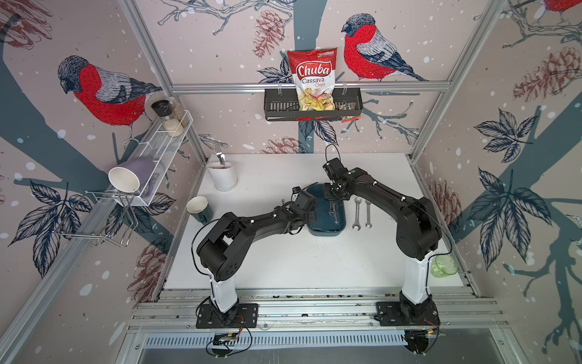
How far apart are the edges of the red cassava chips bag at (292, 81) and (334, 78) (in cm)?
16.1
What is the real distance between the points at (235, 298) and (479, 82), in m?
1.129
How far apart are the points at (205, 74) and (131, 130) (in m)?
0.362
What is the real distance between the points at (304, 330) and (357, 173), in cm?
54.1
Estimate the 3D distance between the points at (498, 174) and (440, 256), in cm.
34.4
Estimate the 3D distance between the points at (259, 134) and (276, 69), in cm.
36.2
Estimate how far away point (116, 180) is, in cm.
62.5
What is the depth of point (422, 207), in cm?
52.8
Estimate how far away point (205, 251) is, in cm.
49.6
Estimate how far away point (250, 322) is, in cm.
73.2
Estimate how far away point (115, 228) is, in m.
0.704
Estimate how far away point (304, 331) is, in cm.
72.3
